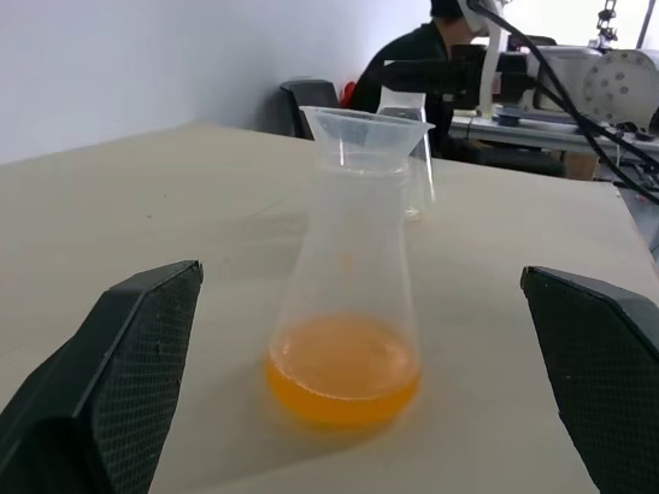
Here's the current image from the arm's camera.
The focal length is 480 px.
Which has the lower depth value, the spot at pixel <529, 286> or the spot at pixel <47, 366>?
Answer:
Going with the spot at pixel <47, 366>.
Tell me the distance from the viewpoint to the spot at pixel <370, 413>. I need it in inches.
Answer:
Its depth is about 10.0 inches.
Camera-to-spot at pixel <554, 283> range (inches)?
Answer:
Estimated at 3.5 inches.
